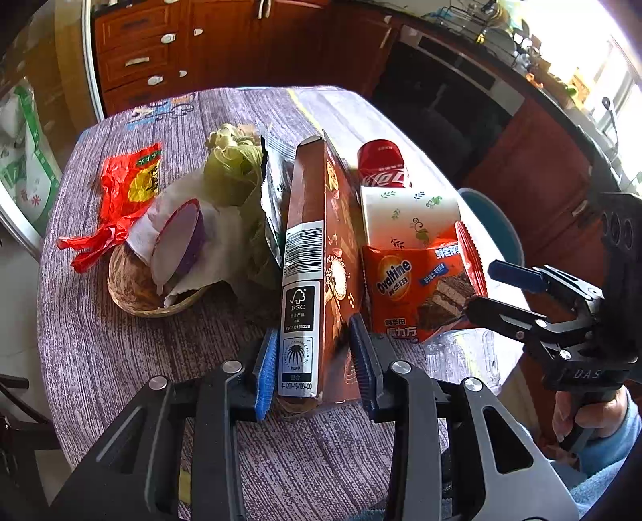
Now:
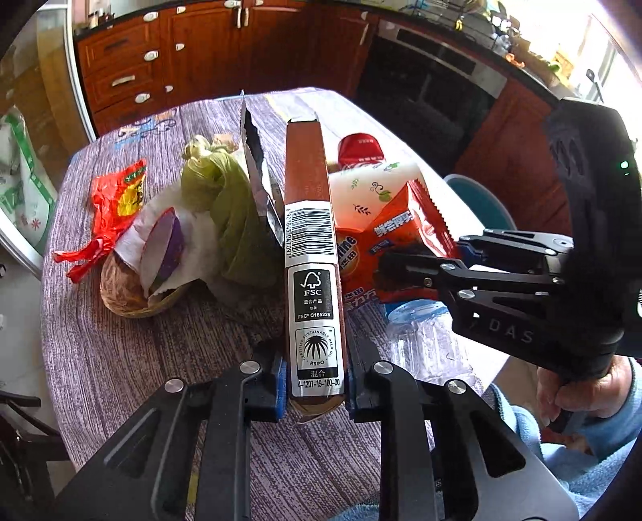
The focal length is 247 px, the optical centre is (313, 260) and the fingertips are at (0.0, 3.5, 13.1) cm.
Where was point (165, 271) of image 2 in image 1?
[184, 267]
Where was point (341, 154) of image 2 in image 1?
[362, 163]
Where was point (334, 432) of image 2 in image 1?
[350, 441]
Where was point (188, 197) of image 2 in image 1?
[211, 189]
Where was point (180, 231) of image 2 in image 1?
[202, 225]
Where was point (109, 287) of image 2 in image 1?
[117, 279]
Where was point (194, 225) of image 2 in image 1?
[217, 220]
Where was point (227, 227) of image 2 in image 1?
[259, 227]
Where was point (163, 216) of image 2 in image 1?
[184, 207]
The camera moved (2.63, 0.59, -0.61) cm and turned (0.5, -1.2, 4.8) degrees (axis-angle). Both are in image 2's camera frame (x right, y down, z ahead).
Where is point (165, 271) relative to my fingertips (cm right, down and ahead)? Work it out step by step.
Same point in image 1: (184, 267)
Lens distortion: too large to triangulate
Depth by eye ≈ 16.1 cm
Right of the camera ≈ -11.1 cm
Down from the camera ≈ 0.8 cm
From the fingertips = (right, down, depth) − fingertips = (-11.1, 0.8, 16.1) − (0.0, 3.5, 13.1) = (-11.1, -2.7, 3.0) cm
Would the fingertips close on that exact spot? no
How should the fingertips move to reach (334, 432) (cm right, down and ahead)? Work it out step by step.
Same point in image 1: (350, 441)
Lens distortion: too large to triangulate
Depth by eye ≈ 15.3 cm
Right of the camera ≈ 1.5 cm
Down from the camera ≈ 13.0 cm
From the fingertips = (right, down, depth) − fingertips = (1.5, 13.0, 15.3) − (0.0, 3.5, 13.1) = (1.5, 9.5, 2.2) cm
Would the fingertips close on that exact spot? no
